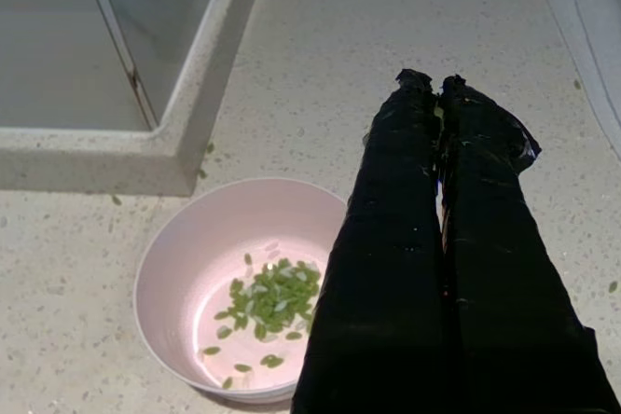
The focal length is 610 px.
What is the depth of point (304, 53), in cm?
47.7
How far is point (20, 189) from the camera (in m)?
0.383
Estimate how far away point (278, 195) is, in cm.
34.0
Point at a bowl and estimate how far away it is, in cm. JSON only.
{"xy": [269, 219], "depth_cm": 34.5}
